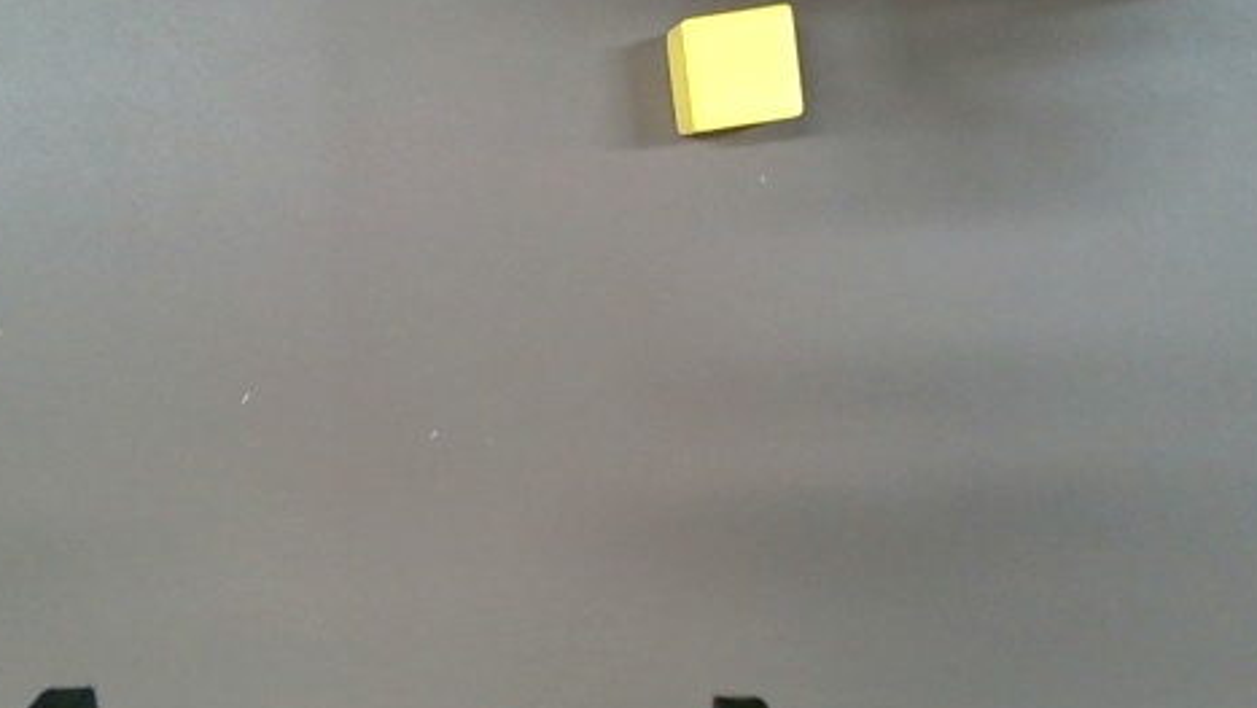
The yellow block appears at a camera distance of 46 cm.
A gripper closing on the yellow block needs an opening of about 6 cm.
